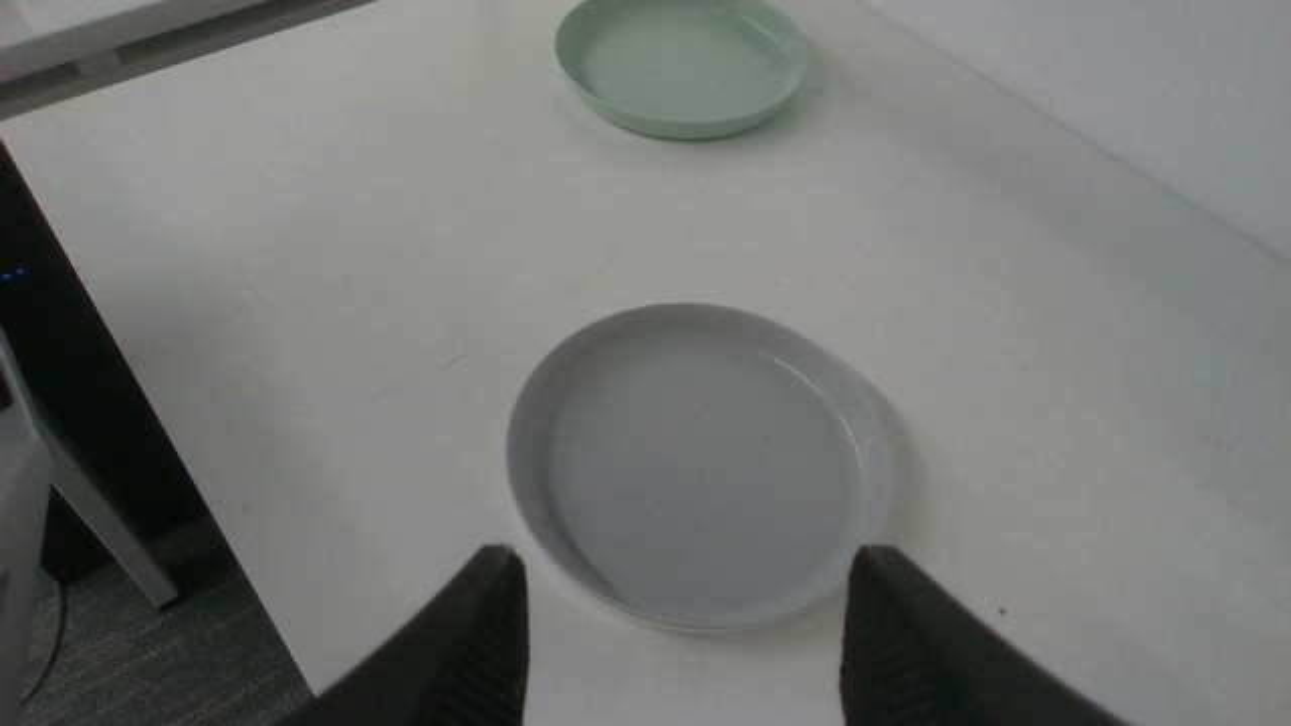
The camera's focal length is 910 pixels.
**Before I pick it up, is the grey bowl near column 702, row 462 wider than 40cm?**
Nope.

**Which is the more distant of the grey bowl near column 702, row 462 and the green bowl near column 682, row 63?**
The green bowl is further away.

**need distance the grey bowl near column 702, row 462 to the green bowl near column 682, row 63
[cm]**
Roughly 33.6cm.

